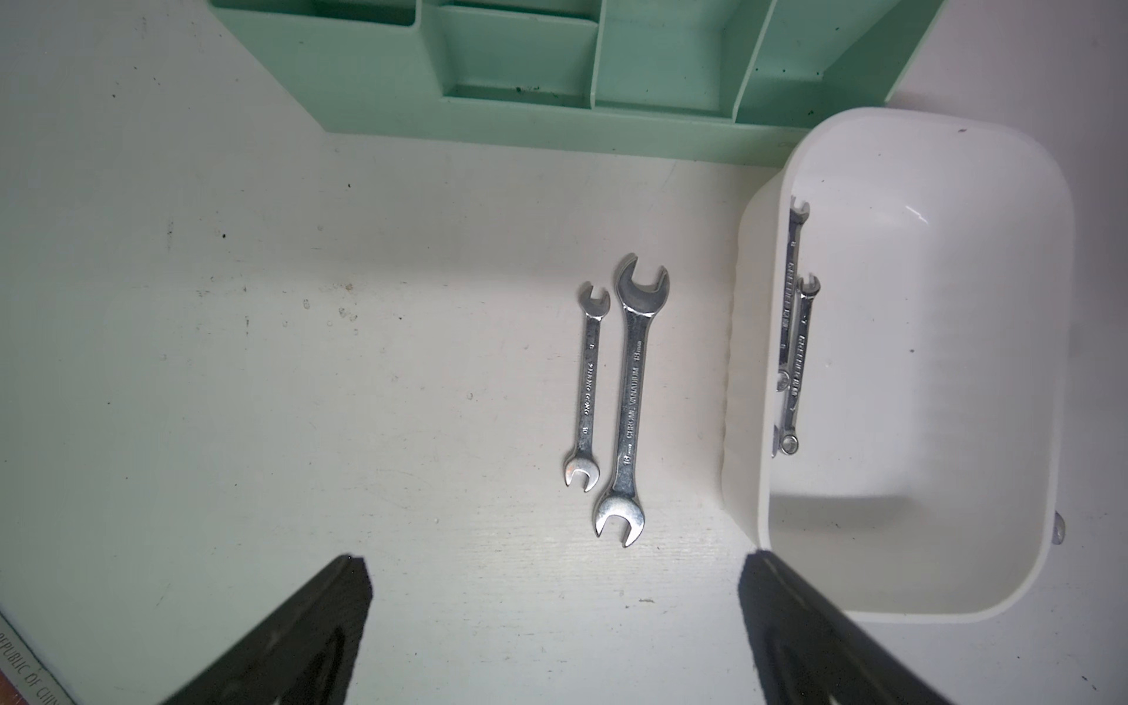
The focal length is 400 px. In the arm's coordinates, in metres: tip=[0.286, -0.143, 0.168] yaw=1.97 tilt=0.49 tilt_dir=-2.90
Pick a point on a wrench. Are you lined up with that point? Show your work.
Wrench: pixel (581, 461)
Where the gripper would land: (538, 434)
Error right in the picture ≈ 0.028 m
Error up in the picture ≈ -0.016 m
Picture right, in the arm's axes = (cos(yaw), sin(yaw)) = (cos(1.97), sin(1.97)) = (-0.389, 0.921)
Picture up, in the arm's axes = (-sin(yaw), cos(yaw)) = (-0.921, -0.389)
Move = error right · picture right + error up · picture up = 0.028 · (-0.389, 0.921) + (-0.016) · (-0.921, -0.389) = (0.004, 0.032) m
New position = tip + move = (0.286, -0.143) + (0.004, 0.032) = (0.290, -0.111) m
Distance to move = √(0.004² + 0.032²) = 0.032 m
Lined up (within 0.02 m)? 0.032 ≥ 0.02, so no
